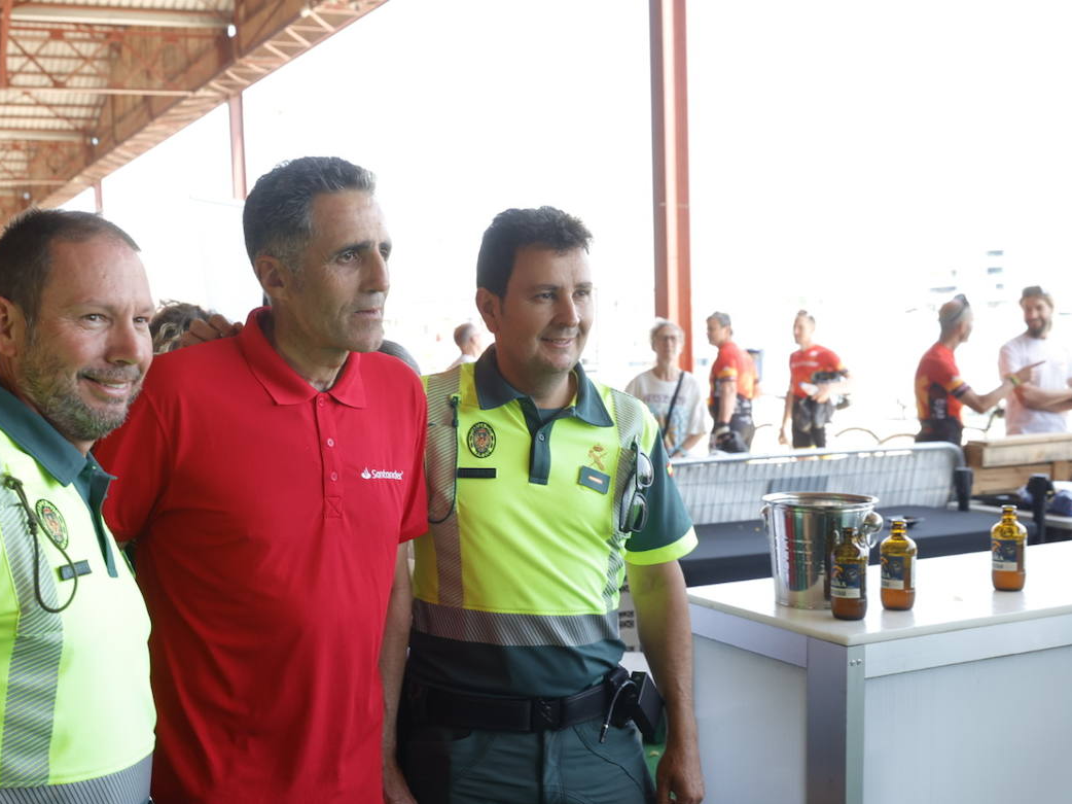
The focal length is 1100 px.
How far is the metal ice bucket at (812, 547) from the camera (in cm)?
249.2
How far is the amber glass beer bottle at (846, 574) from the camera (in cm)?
237.3
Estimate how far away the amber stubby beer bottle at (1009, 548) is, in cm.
265.8
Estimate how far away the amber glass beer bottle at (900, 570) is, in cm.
245.7
